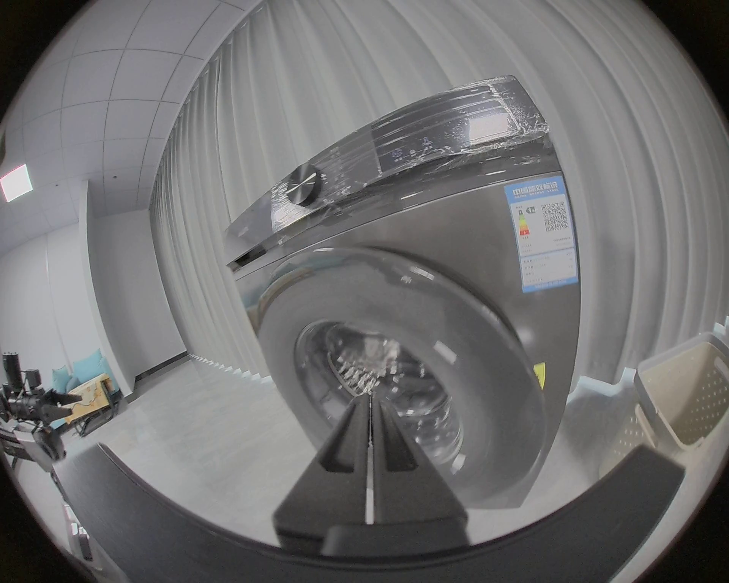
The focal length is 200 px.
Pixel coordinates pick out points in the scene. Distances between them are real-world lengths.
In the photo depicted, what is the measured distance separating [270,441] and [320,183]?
1081mm

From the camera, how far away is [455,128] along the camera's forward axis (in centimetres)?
15.4

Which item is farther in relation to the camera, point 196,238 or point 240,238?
point 196,238

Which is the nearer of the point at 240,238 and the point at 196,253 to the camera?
the point at 240,238

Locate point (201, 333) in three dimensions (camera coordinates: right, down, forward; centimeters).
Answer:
(-193.4, 50.3, 188.2)

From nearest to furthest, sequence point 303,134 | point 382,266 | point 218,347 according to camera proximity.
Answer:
point 382,266
point 303,134
point 218,347

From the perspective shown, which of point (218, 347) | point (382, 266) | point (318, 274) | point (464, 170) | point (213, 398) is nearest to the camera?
point (464, 170)

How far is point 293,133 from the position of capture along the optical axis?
0.730 meters

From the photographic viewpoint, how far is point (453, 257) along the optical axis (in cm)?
20.0

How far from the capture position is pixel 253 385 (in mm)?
1351

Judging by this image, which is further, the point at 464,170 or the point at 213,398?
the point at 213,398

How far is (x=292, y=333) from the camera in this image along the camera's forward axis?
354 mm

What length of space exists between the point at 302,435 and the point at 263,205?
0.955 m

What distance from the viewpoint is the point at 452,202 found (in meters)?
0.183

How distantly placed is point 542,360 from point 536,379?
0.090 feet

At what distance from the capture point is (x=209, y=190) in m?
1.050

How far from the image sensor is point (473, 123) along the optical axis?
14.5 cm

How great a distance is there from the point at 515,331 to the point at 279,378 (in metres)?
0.437

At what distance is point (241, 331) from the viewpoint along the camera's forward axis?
1.310 meters

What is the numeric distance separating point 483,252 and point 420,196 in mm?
89

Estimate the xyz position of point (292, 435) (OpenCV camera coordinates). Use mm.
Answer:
(-348, 687, 775)

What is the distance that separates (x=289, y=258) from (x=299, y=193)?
104 millimetres

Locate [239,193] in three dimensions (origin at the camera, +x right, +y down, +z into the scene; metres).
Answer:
(-0.708, -0.551, 0.925)
